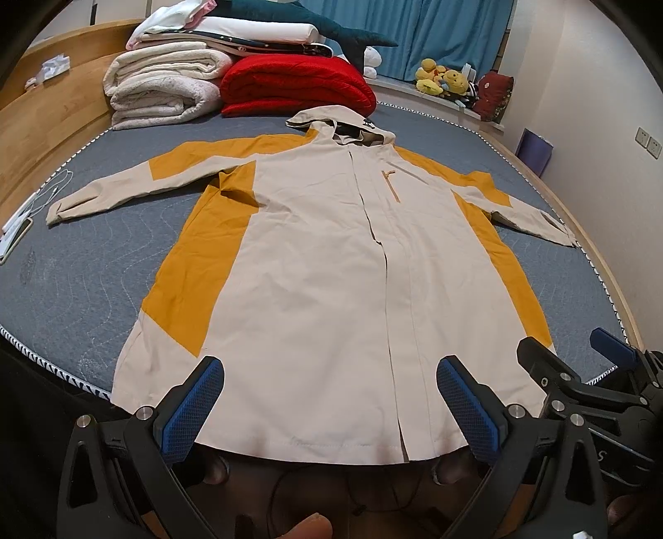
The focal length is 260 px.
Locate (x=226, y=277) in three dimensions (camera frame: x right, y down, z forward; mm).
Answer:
(-133, -4, 309)

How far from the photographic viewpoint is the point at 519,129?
3.425 feet

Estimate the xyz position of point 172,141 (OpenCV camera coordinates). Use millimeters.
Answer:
(-509, -452, 618)

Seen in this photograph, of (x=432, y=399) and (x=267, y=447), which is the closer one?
(x=267, y=447)

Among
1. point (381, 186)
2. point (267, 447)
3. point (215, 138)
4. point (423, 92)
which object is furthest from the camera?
point (423, 92)

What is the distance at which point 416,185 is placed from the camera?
552 mm

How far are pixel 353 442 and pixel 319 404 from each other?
0.05 metres

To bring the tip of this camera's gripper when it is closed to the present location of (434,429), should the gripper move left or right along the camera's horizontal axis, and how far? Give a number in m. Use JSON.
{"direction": "right", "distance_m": 0.112}

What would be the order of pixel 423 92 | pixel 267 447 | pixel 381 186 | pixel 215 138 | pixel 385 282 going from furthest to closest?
pixel 423 92, pixel 215 138, pixel 381 186, pixel 385 282, pixel 267 447

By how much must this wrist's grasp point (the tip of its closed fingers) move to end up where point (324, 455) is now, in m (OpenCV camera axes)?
(-0.004, 0.128, 0.067)

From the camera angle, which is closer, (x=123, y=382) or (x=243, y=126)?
(x=123, y=382)

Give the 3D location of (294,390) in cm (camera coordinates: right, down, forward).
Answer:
(-3.4, 10.8, 23.4)

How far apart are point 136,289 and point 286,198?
0.948 ft

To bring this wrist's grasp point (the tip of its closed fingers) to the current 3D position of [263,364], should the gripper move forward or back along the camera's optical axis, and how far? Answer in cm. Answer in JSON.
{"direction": "forward", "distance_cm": 11.6}

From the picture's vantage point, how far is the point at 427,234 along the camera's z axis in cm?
42.4

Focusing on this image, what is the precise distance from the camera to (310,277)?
1.057ft

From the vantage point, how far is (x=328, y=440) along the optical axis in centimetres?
20.7

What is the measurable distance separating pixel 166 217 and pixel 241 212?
0.499ft

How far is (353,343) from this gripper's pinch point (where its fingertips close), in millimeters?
152

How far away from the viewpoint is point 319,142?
23.01 inches

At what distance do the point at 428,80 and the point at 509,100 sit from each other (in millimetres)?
579

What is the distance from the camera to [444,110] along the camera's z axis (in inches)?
46.17

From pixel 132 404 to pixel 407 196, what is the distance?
0.58 metres

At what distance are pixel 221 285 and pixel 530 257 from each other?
64.0 cm

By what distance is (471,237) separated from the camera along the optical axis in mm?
449

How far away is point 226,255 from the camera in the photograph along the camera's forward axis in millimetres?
332
